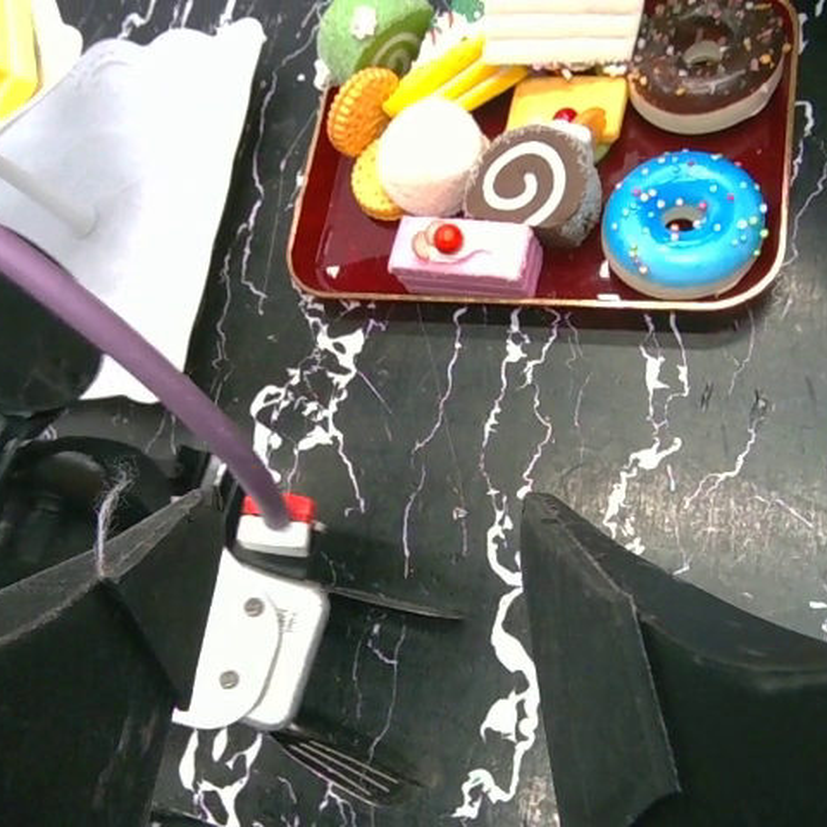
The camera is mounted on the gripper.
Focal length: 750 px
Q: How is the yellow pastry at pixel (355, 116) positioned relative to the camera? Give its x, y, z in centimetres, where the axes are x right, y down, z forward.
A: (-2.5, -15.9, 38.8)
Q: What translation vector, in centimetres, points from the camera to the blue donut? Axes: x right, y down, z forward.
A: (12.7, -9.0, 33.8)
